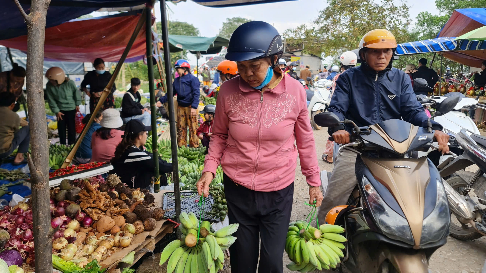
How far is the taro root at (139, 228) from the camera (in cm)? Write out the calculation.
Opposite edges: (137, 220), (139, 233)
Actual span ≈ 12.9 cm
Span in the image = √((139 - 137)² + (233 - 220)²) = 13 px
Focal length ≈ 330 px
Depth = focal length × actual span / span in the image = 330 × 12.9 / 13 = 327.5 cm
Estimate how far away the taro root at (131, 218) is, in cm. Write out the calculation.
Opposite edges: (124, 217), (137, 217)
Actual span ≈ 12.7 cm
Span in the image = 137 - 124 = 13 px
Depth = focal length × actual span / span in the image = 330 × 12.7 / 13 = 322.4 cm
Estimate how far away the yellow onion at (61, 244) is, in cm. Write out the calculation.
Opposite edges: (52, 243), (68, 243)
Actual span ≈ 12.7 cm
Span in the image = 68 - 52 = 16 px
Depth = focal length × actual span / span in the image = 330 × 12.7 / 16 = 261.9 cm
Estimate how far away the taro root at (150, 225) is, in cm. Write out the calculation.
Opposite edges: (150, 217), (149, 231)
Actual span ≈ 13.1 cm
Span in the image = √((150 - 149)² + (231 - 217)²) = 14 px
Depth = focal length × actual span / span in the image = 330 × 13.1 / 14 = 308.8 cm
